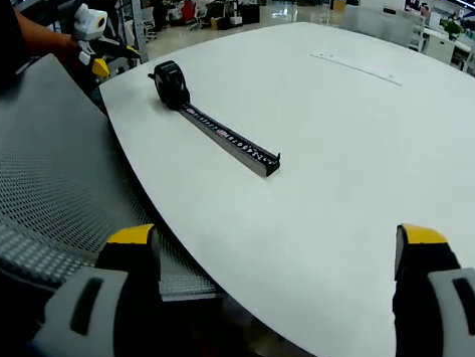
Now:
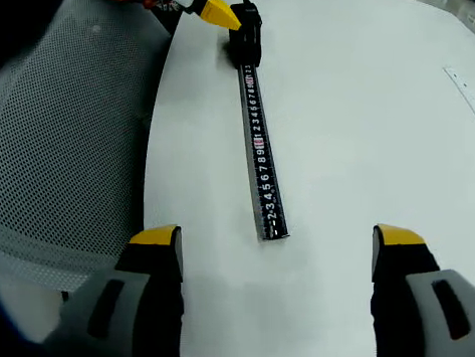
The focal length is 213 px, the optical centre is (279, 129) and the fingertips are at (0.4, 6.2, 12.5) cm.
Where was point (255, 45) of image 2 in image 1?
[183, 91]
